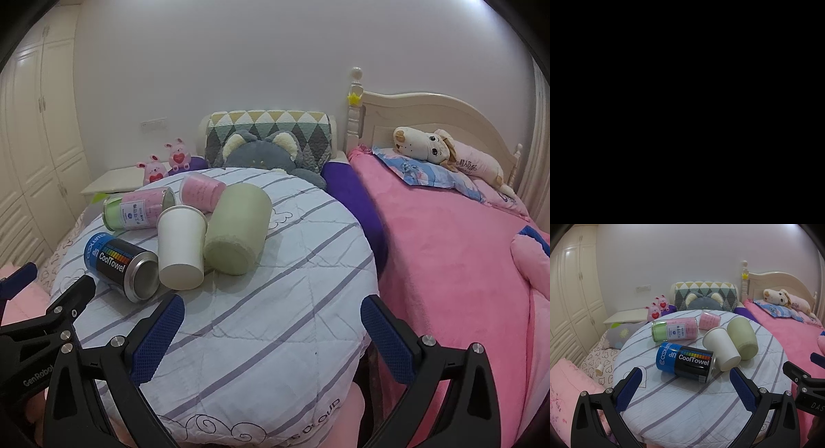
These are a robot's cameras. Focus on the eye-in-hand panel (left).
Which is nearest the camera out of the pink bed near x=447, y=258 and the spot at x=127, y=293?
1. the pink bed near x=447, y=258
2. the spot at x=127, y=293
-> 2
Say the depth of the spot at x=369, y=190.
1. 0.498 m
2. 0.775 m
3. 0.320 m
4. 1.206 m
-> 2
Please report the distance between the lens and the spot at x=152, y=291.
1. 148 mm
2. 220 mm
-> 2
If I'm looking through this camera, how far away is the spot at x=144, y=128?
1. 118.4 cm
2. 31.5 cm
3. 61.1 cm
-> 1
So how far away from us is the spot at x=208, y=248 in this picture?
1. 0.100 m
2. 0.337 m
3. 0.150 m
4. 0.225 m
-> 4
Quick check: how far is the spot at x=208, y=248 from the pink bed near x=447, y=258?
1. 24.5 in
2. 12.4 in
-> 1
